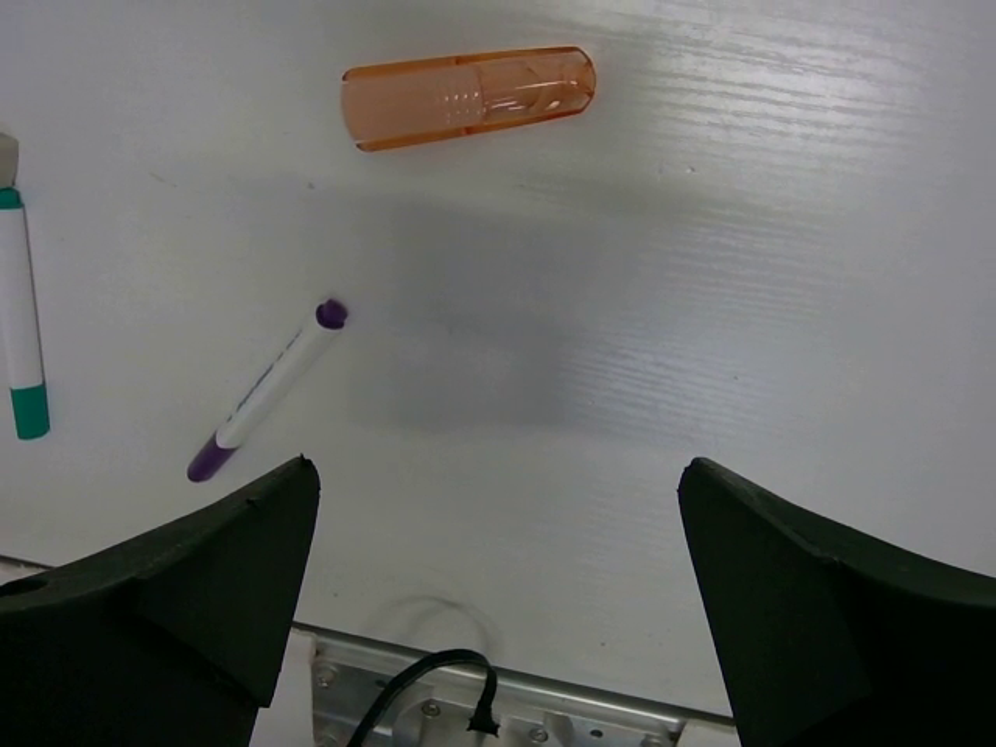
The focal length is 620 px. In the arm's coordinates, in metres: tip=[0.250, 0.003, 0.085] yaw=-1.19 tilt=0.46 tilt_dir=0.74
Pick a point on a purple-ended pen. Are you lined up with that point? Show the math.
Purple-ended pen: pixel (322, 326)
Spot straight below the gripper: (544, 329)
Gap right in the picture: about -0.088 m
Gap up in the picture: about 0.001 m
Picture right, in the arm's axes = (cos(yaw), sin(yaw)) = (cos(-1.19), sin(-1.19)) = (0.372, -0.928)
Picture up, in the arm's axes = (-sin(yaw), cos(yaw)) = (0.928, 0.372)
Move = gap right * picture right + gap up * picture up = -0.088 * (0.372, -0.928) + 0.001 * (0.928, 0.372) = (-0.032, 0.082) m
Goal = tip + move = (0.250, 0.003) + (-0.032, 0.082) = (0.218, 0.085) m
Distance to move = sqrt((-0.032)^2 + 0.082^2) = 0.088 m
Lined up (within 0.02 m)? 0.088 >= 0.02, so no
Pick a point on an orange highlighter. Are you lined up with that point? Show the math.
Orange highlighter: pixel (399, 105)
Spot straight below the gripper: (544, 329)
Gap right in the picture: about -0.049 m
Gap up in the picture: about 0.081 m
Picture right, in the arm's axes = (cos(yaw), sin(yaw)) = (cos(-1.19), sin(-1.19)) = (0.372, -0.928)
Picture up, in the arm's axes = (-sin(yaw), cos(yaw)) = (0.928, 0.372)
Move = gap right * picture right + gap up * picture up = -0.049 * (0.372, -0.928) + 0.081 * (0.928, 0.372) = (0.057, 0.076) m
Goal = tip + move = (0.250, 0.003) + (0.057, 0.076) = (0.307, 0.079) m
Distance to move = sqrt(0.057^2 + 0.076^2) = 0.095 m
Lined up (within 0.02 m)? 0.095 >= 0.02, so no
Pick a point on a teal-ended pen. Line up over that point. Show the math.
Teal-ended pen: pixel (19, 315)
Spot straight below the gripper: (544, 329)
Gap right in the picture: about -0.236 m
Gap up in the picture: about -0.003 m
Picture right, in the arm's axes = (cos(yaw), sin(yaw)) = (cos(-1.19), sin(-1.19)) = (0.372, -0.928)
Picture up, in the arm's axes = (-sin(yaw), cos(yaw)) = (0.928, 0.372)
Move = gap right * picture right + gap up * picture up = -0.236 * (0.372, -0.928) + (-0.003) * (0.928, 0.372) = (-0.091, 0.218) m
Goal = tip + move = (0.250, 0.003) + (-0.091, 0.218) = (0.159, 0.221) m
Distance to move = sqrt((-0.091)^2 + 0.218^2) = 0.236 m
Lined up before the move (within 0.02 m)? 0.236 >= 0.02, so no
